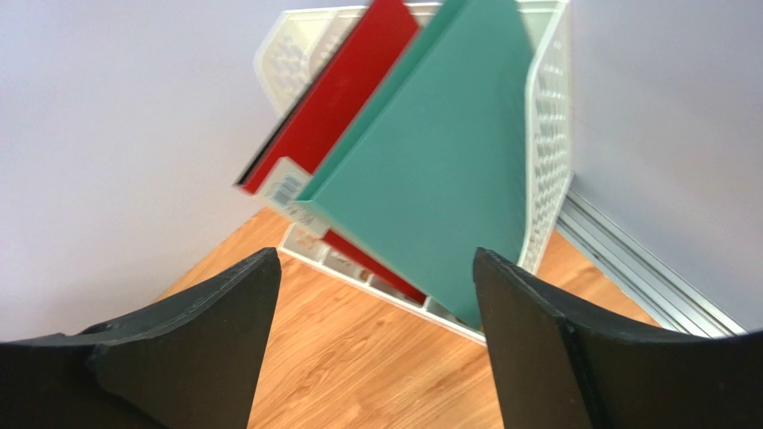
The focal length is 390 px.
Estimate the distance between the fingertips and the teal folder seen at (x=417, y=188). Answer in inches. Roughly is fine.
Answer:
6 inches
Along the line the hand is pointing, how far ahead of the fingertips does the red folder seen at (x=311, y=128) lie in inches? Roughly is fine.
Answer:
7 inches
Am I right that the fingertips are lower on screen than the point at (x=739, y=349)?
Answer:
no
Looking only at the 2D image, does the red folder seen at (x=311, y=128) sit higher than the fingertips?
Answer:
yes
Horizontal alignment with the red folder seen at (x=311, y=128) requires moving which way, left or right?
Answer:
left
